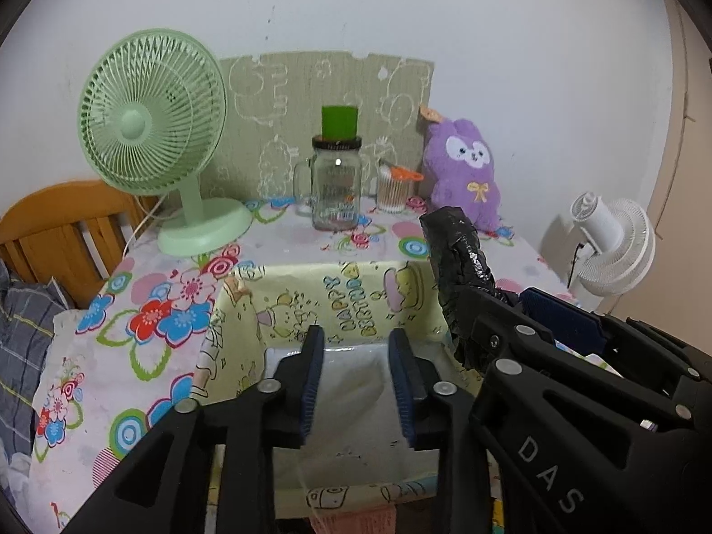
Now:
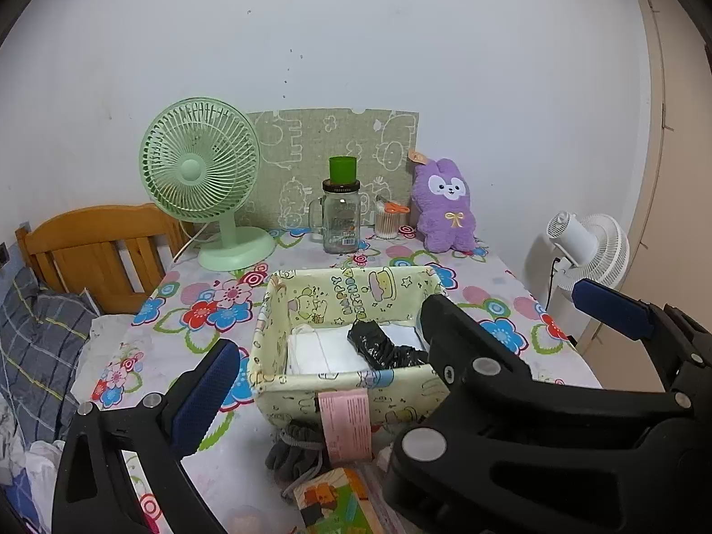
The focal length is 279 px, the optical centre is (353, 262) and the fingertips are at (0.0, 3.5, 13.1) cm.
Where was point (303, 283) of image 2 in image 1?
[279, 286]
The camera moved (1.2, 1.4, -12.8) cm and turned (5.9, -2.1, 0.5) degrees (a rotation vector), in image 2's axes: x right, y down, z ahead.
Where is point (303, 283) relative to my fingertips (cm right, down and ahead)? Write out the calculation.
Match in image 1: (279, 286)
Lens distortion: small
Without the rotation = (279, 286) rotated by (-5.9, 2.1, -0.5) degrees = (289, 316)
Parallax in y = 316 − 283 = 33 px
Pixels from centre = 316 − 262 = 54 px
Depth = (focal length × move down − pixels from centre × move ahead) ÷ parallax = (279 × 1.4 − 54 × (-12.8)) ÷ 33 = (390.6 − (-691.2)) ÷ 33 = 1081.8 ÷ 33 = 32.8 cm
Right of the camera = (x − centre x) × depth ÷ focal length = (303 − 353) × 32.8 ÷ 279 = -5.9 cm
Down from the camera = (y − centre y) × depth ÷ focal length = (283 − 262) × 32.8 ÷ 279 = 2.5 cm
Offset = (right, down, depth) − fingertips = (-5.9, 2.5, 32.8) − (0.0, 3.5, 13.1) = (-5.9, -1.0, 19.7) cm
Would closing now pinch that exact spot? no
